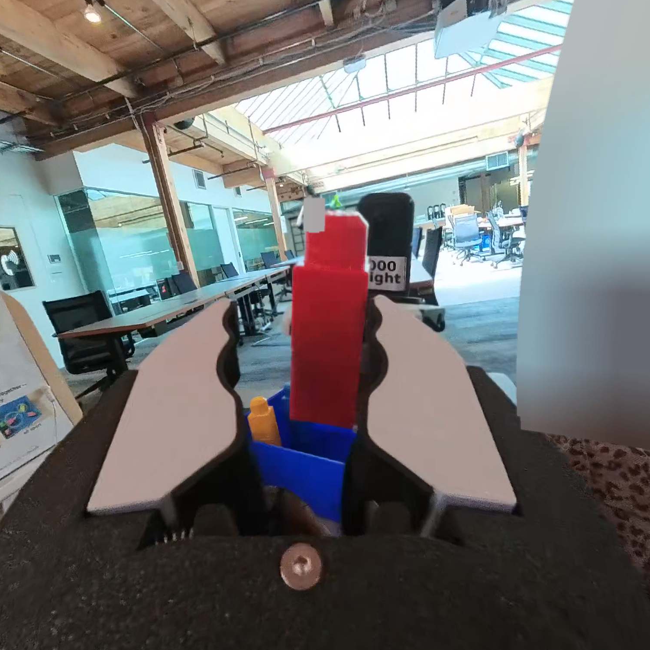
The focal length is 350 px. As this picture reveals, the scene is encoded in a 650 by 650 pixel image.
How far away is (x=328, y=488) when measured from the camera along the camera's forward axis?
1.391 feet

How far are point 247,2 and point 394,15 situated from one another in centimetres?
148.9

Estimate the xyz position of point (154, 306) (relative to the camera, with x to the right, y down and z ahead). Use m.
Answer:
(-1.609, -0.169, 3.156)

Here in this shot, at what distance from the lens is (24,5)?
278.7 centimetres

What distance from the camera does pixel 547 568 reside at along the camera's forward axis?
5.5 centimetres

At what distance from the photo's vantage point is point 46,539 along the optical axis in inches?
2.12

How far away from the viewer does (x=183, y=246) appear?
4.683 metres

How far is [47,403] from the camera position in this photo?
41.8cm

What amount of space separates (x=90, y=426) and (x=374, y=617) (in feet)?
0.216

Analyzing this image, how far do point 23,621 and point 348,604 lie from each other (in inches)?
1.76

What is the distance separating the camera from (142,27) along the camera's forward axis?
3393mm

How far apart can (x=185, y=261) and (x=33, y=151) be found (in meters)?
2.628

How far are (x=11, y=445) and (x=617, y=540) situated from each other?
511 mm

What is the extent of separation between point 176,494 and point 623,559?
7.3 cm

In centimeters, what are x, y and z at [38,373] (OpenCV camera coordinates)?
(-36.7, 6.2, 42.0)

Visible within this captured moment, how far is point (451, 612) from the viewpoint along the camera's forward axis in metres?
0.047

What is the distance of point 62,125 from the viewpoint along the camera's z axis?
4.401 meters

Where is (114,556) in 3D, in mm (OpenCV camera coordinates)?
(-33, 36, 53)
